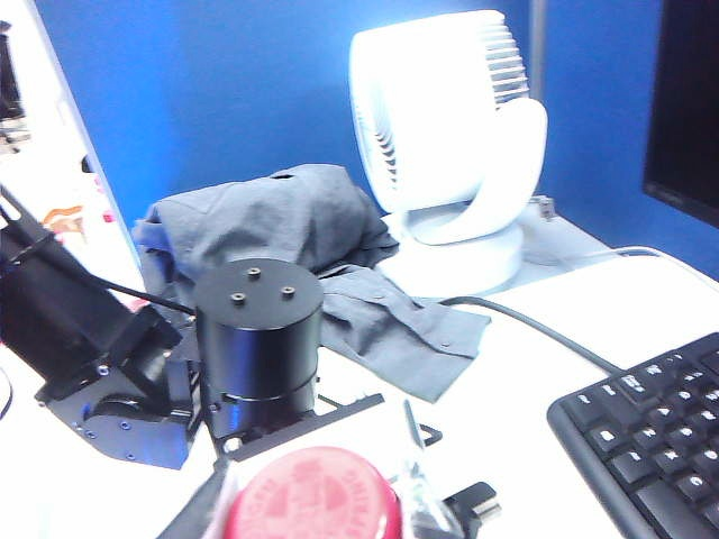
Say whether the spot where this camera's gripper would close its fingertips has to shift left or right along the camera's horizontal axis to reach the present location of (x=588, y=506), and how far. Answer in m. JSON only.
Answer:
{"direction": "right", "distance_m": 0.147}

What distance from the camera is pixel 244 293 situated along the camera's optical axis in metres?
0.230

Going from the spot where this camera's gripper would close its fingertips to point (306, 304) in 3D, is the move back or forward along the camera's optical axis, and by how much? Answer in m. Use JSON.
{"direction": "forward", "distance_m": 0.129}

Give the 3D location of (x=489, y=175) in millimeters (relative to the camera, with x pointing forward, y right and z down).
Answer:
(521, 126, -94)

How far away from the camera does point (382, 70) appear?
0.491 meters

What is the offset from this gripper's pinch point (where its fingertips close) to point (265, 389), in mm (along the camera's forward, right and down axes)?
(132, -36, 17)

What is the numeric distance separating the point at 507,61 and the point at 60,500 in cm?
53.3

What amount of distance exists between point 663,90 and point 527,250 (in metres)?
0.364

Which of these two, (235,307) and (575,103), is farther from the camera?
(575,103)

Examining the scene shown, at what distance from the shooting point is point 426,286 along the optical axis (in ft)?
1.894

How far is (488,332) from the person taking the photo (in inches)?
18.43

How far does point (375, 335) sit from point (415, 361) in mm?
44

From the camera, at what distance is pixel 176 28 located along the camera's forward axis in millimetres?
550

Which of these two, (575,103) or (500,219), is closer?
(500,219)

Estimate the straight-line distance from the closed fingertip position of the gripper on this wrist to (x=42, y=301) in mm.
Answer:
223

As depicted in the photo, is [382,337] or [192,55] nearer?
[382,337]

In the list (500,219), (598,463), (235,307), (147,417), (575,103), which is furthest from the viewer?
(575,103)

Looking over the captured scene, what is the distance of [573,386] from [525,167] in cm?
22.1

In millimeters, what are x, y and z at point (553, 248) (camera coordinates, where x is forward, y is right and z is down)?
(684, 250, -26)

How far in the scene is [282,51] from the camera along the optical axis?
601mm

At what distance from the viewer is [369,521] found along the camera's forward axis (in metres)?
0.085

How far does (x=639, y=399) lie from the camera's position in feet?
1.169

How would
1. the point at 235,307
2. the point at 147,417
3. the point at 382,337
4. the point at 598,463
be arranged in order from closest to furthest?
the point at 235,307
the point at 147,417
the point at 598,463
the point at 382,337

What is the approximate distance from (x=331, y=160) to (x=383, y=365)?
0.338 metres

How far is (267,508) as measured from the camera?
8.8 centimetres

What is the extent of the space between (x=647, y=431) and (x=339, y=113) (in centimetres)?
49.7

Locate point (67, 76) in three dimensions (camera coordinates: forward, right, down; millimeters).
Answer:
(533, -310, -199)
